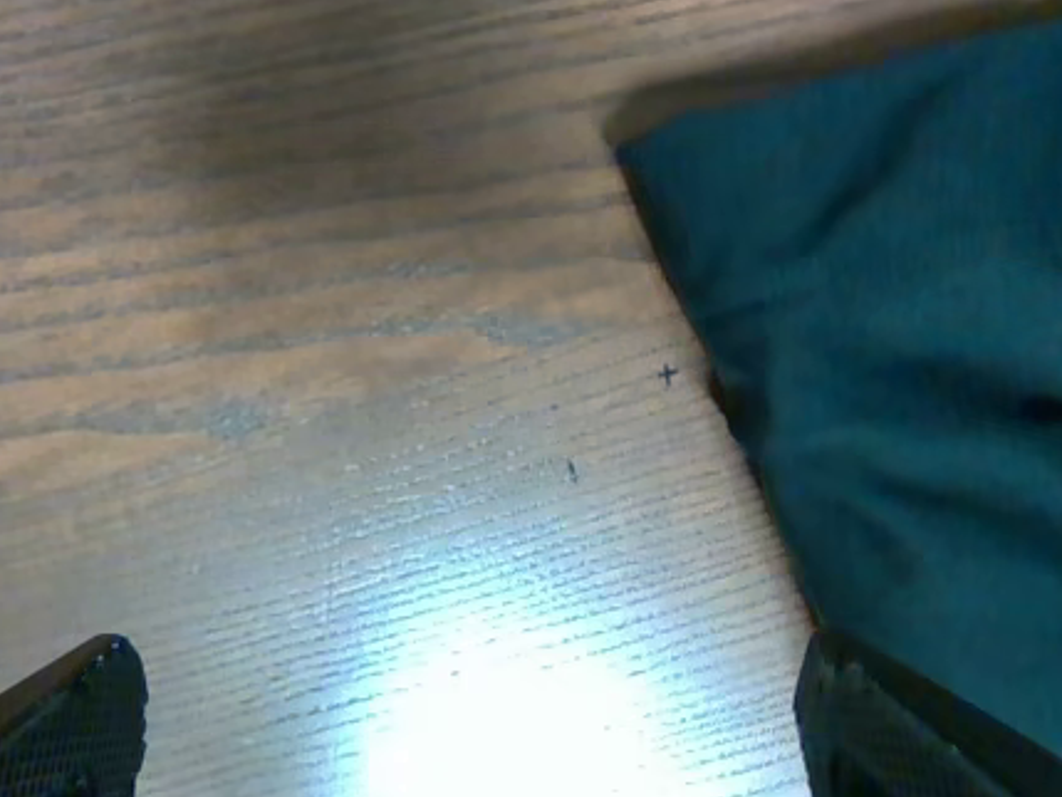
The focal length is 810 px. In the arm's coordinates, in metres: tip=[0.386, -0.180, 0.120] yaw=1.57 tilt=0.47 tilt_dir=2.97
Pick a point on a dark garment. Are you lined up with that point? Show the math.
Dark garment: at (946, 224)
Going straight down, the gripper lands at: (411, 512)
Error right in the image ≈ 0.143 m
Error up in the image ≈ 0.081 m
Image right, in the arm's axes = (cos(yaw), sin(yaw)) = (cos(1.57), sin(1.57)) = (0.001, 1.000)
Image up, in the arm's axes = (-sin(yaw), cos(yaw)) = (-1.000, 0.001)
Move = error right * image right + error up * image up = 0.143 * (0.001, 1.000) + 0.081 * (-1.000, 0.001) = (-0.081, 0.143) m
New position = tip + move = (0.386, -0.180) + (-0.081, 0.143) = (0.305, -0.037) m
Length of the move = sqrt((-0.081)^2 + 0.143^2) = 0.164 m
Lined up (within 0.02 m)? 0.164 >= 0.02, so no
